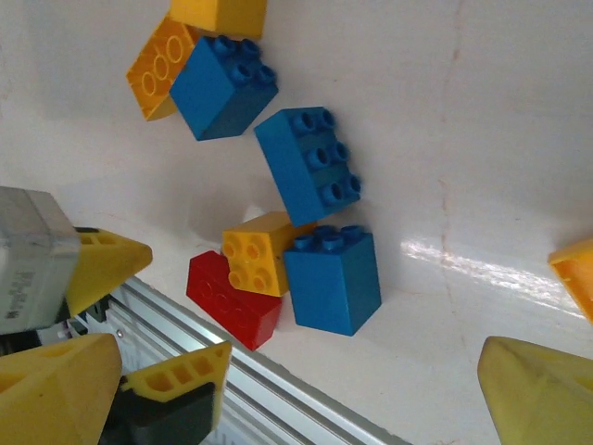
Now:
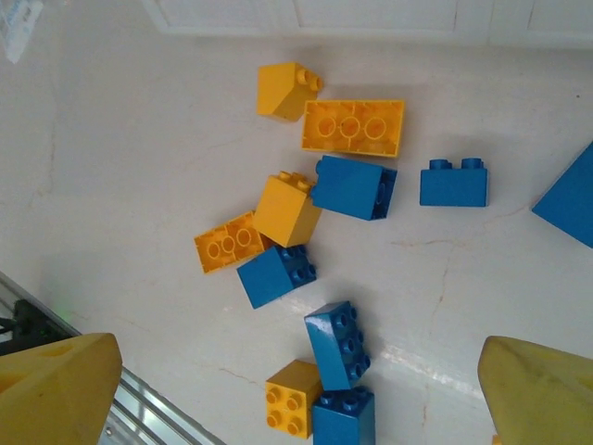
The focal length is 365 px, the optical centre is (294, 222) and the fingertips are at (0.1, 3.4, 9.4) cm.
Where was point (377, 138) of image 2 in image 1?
out of view
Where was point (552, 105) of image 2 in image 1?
out of view
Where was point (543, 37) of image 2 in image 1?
out of view
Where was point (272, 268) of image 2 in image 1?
[205, 70]
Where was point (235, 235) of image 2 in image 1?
[166, 51]
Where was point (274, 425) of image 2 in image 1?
[239, 283]
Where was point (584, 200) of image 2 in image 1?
out of view
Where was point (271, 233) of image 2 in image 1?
[195, 17]
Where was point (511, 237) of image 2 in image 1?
out of view
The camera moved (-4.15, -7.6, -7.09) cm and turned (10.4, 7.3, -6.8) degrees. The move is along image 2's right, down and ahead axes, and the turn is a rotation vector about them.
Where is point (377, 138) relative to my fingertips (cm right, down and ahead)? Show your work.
In image 1: out of view, so can't triangulate
Depth ≈ 21.2 cm
Right of the camera = (x - centre x) · depth / focal length = (377 - 294) · 21.2 / 365 = 4.8 cm
Down from the camera = (y - centre y) · depth / focal length = (138 - 222) · 21.2 / 365 = -4.9 cm
From the fingertips = (right, down, depth) - fingertips = (4.8, -4.9, 21.2) - (0.1, 3.4, 9.4) = (4.7, -8.3, 11.8) cm
Between the fingers? no
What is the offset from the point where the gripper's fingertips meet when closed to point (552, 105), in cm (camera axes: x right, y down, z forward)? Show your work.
In image 1: out of view, so can't triangulate
Depth ≈ 18.5 cm
Right of the camera = (x - centre x) · depth / focal length = (552 - 294) · 18.5 / 365 = 13.1 cm
Down from the camera = (y - centre y) · depth / focal length = (105 - 222) · 18.5 / 365 = -5.9 cm
From the fingertips = (right, down, depth) - fingertips = (13.1, -5.9, 18.5) - (0.1, 3.4, 9.4) = (13.0, -9.3, 9.1) cm
Between the fingers? no
